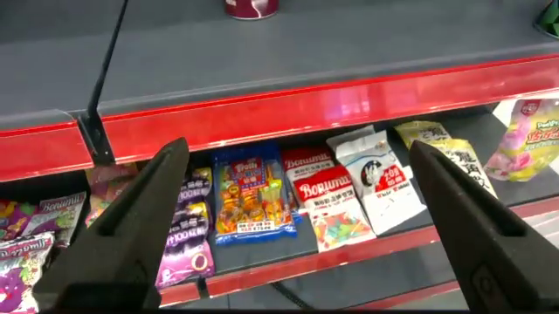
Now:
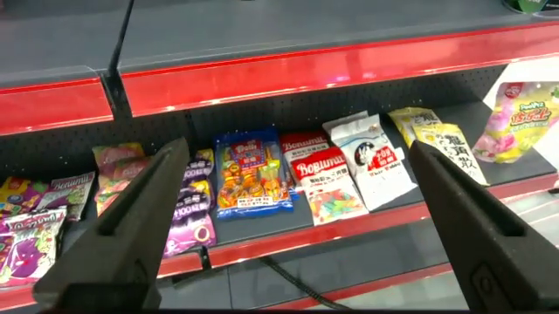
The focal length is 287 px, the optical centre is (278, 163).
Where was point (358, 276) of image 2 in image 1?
[362, 294]
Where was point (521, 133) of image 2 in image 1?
[537, 151]
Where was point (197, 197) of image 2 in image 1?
[194, 221]
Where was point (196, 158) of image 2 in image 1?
[193, 177]
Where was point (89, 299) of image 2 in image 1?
on the gripper
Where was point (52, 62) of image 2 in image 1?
[22, 101]
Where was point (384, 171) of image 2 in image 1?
[392, 192]
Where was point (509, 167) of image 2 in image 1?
[523, 186]
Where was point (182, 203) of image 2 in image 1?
[179, 228]
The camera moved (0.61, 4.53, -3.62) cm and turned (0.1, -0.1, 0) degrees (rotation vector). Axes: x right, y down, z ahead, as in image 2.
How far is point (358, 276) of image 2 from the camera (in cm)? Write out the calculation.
Same point in image 1: (362, 294)
Lens distortion: small
Without the rotation = (362, 294) rotated by (-0.1, 0.1, 0) degrees = (363, 295)
Shift in y = 295 - 276 = 19 px
Pixels from centre = 295 - 163 = 132 px
Depth = (focal length * move down - pixels from centre * move ahead) / shift = (287 * 4.53 - 132 * (-3.62)) / 19 = (1300.11 - (-477.84)) / 19 = 1777.95 / 19 = 93.6 cm
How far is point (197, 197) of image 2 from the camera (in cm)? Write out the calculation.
Same point in image 1: (194, 221)
Lens distortion: small
Without the rotation = (194, 221) rotated by (-0.1, 0.1, 0) degrees = (195, 221)
Shift in y = 221 - 197 = 24 px
Pixels from centre = 221 - 163 = 58 px
Depth = (focal length * move down - pixels from centre * move ahead) / shift = (287 * 4.53 - 58 * (-3.62)) / 24 = (1300.11 - (-209.96)) / 24 = 1510.07 / 24 = 62.9 cm
